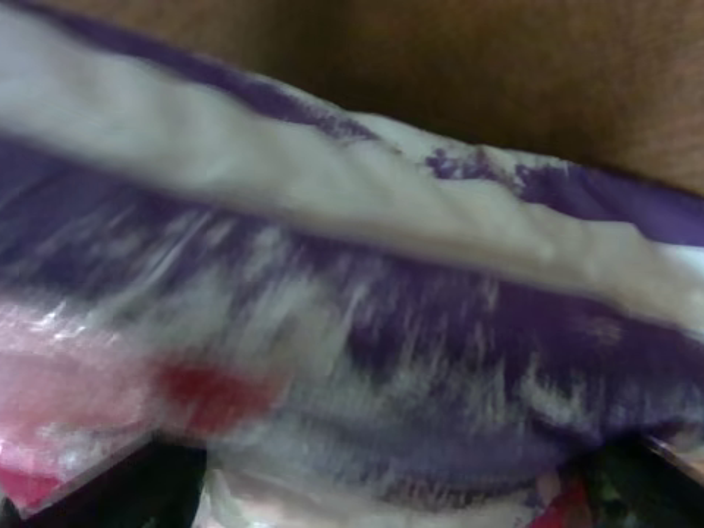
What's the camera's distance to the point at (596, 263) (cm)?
The depth is 7.6 cm.

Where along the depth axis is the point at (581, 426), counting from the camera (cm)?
Somewhere near 7.0 cm.

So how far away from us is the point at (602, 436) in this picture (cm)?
7.5 cm, roughly.

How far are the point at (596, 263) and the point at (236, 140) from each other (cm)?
About 6.3 cm, straight-line.

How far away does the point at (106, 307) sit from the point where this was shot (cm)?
The depth is 7.3 cm.

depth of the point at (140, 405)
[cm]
It's about 7.5 cm away.

